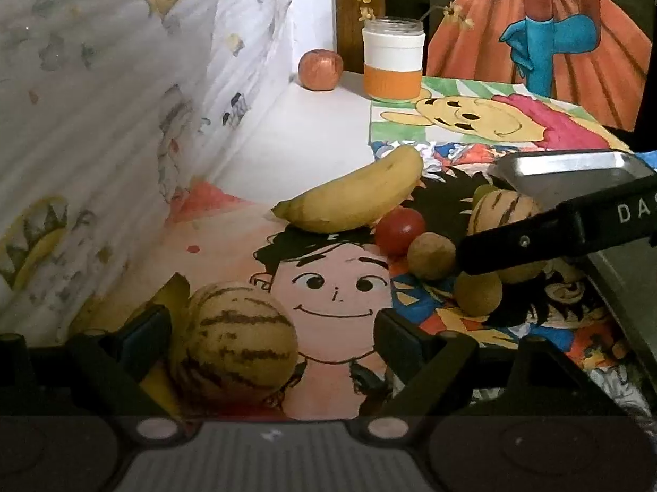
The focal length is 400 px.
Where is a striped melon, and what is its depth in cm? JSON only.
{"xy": [239, 347], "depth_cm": 12.9}
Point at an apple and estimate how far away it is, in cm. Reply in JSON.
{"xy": [322, 70], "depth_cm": 50.2}
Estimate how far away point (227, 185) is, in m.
0.309
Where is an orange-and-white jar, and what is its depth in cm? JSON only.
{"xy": [393, 57], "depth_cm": 44.5}
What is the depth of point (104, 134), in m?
0.136
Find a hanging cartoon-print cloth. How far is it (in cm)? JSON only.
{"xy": [30, 63], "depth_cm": 9.4}
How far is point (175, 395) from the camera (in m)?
0.136
